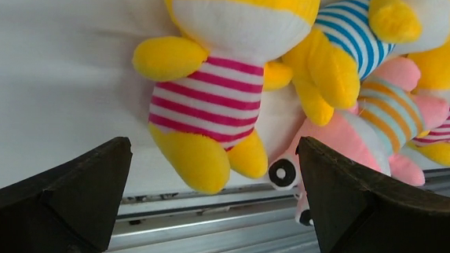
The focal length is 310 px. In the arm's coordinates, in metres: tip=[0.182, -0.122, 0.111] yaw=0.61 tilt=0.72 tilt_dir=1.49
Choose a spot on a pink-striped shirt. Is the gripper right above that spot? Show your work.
Pink-striped shirt: at (214, 104)
Spot straight below the gripper: (175, 109)
Error right in the image: about 0.023 m
Error up in the image: about 0.003 m
Image right, in the arm's axes = (cos(yaw), sin(yaw)) = (cos(0.61), sin(0.61)) = (0.820, 0.573)
Image up, in the arm's axes = (-sin(yaw), cos(yaw)) = (-0.573, 0.820)
Move = error right * image right + error up * image up = 0.023 * (0.820, 0.573) + 0.003 * (-0.573, 0.820) = (0.017, 0.016) m
Target = tip + move = (0.182, -0.122) + (0.017, 0.016) = (0.199, -0.106) m
Length of the move = sqrt(0.017^2 + 0.016^2) = 0.023 m
Lined up (within 0.02 m)? 0.023 >= 0.02, so no
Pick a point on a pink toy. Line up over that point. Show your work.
Pink toy: at (369, 133)
Spot straight below the gripper: (175, 109)
Error right in the image: about 0.195 m
Error up in the image: about -0.060 m
Image right, in the arm's axes = (cos(yaw), sin(yaw)) = (cos(0.61), sin(0.61)) = (0.820, 0.573)
Image up, in the arm's axes = (-sin(yaw), cos(yaw)) = (-0.573, 0.820)
Move = error right * image right + error up * image up = 0.195 * (0.820, 0.573) + (-0.060) * (-0.573, 0.820) = (0.194, 0.063) m
Target = tip + move = (0.182, -0.122) + (0.194, 0.063) = (0.376, -0.059) m
Length of the move = sqrt(0.194^2 + 0.063^2) = 0.204 m
Already lined up (within 0.02 m)? 0.204 >= 0.02, so no
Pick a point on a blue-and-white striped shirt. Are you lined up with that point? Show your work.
Blue-and-white striped shirt: at (343, 20)
Spot straight below the gripper: (175, 109)
Error right in the image: about 0.142 m
Error up in the image: about 0.048 m
Image right, in the arm's axes = (cos(yaw), sin(yaw)) = (cos(0.61), sin(0.61)) = (0.820, 0.573)
Image up, in the arm's axes = (-sin(yaw), cos(yaw)) = (-0.573, 0.820)
Move = error right * image right + error up * image up = 0.142 * (0.820, 0.573) + 0.048 * (-0.573, 0.820) = (0.089, 0.121) m
Target = tip + move = (0.182, -0.122) + (0.089, 0.121) = (0.271, -0.001) m
Length of the move = sqrt(0.089^2 + 0.121^2) = 0.150 m
Lined up (within 0.02 m)? 0.150 >= 0.02, so no
